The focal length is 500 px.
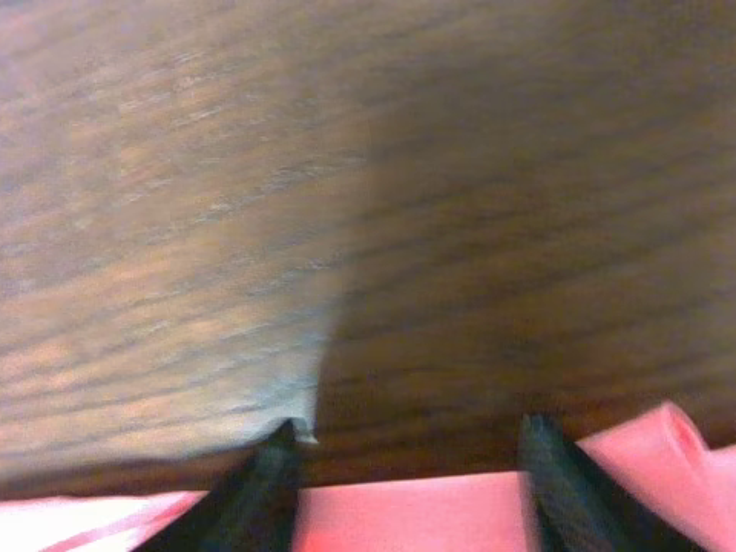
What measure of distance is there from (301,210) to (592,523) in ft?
0.23

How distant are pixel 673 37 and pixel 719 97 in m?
0.01

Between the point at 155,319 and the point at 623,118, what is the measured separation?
10.0 centimetres

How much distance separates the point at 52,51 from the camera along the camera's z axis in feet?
0.35

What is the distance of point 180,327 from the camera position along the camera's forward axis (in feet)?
0.35

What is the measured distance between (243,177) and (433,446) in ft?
0.21

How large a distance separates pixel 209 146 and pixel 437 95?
1.82 inches

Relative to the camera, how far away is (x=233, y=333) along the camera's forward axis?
0.10 meters

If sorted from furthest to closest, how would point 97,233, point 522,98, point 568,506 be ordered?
point 97,233 > point 522,98 > point 568,506

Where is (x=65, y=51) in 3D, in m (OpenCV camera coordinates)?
(-0.062, -0.046, 0.107)

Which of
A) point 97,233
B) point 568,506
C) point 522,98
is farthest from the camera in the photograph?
point 97,233

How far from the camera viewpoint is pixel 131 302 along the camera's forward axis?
11.0 cm

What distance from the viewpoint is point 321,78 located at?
9.5cm

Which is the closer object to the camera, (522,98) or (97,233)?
(522,98)

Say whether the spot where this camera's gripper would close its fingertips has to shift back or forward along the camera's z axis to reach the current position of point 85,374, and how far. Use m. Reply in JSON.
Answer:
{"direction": "forward", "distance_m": 0.020}

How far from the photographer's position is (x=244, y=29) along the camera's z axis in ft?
0.32

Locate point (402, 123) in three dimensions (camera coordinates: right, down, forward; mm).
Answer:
(7, -29, 93)

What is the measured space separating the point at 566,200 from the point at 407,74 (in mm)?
37

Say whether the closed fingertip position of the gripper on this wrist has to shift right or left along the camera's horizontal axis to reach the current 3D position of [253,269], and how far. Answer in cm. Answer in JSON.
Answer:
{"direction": "left", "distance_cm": 3.1}

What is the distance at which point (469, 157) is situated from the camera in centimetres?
9.1

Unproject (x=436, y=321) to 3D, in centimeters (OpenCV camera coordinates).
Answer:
(1.3, 0.9, 9.5)

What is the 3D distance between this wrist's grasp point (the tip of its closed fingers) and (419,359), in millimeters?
18

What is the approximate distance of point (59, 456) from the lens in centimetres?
11.8

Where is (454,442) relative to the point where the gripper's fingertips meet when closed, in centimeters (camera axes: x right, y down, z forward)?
(0.9, -0.2, 0.2)

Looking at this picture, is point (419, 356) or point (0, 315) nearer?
point (419, 356)

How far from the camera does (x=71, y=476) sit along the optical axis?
0.12 m
